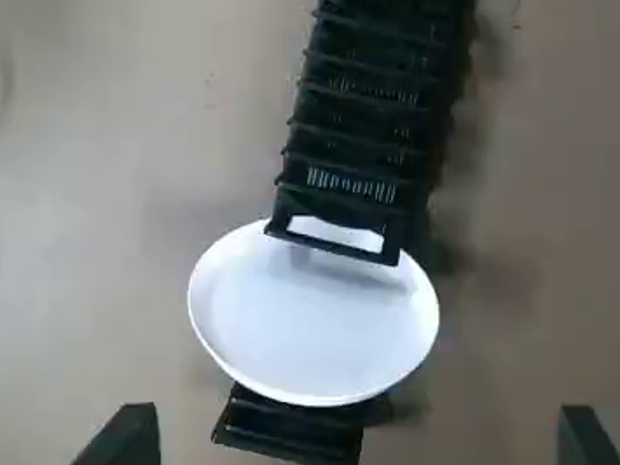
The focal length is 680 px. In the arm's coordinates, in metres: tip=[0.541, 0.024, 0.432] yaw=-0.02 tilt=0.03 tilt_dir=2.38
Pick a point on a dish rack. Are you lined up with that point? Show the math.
Dish rack: at (385, 67)
Where the gripper would land: (404, 196)
Offset right in the picture ≈ -0.015 m
Offset up in the picture ≈ 0.104 m
Picture right, in the arm's axes = (cos(yaw), sin(yaw)) = (cos(-0.02), sin(-0.02)) = (1.000, -0.020)
Picture up, in the arm's axes = (-sin(yaw), cos(yaw)) = (0.020, 1.000)
Move = offset right × picture right + offset up × picture up = -0.015 × (1.000, -0.020) + 0.104 × (0.020, 1.000) = (-0.013, 0.104) m
Goal = tip + move = (0.541, 0.024) + (-0.013, 0.104) = (0.528, 0.128) m
Length of the move = √((-0.013)² + 0.104²) = 0.105 m
Lined up (within 0.02 m)? 0.105 ≥ 0.02, so no
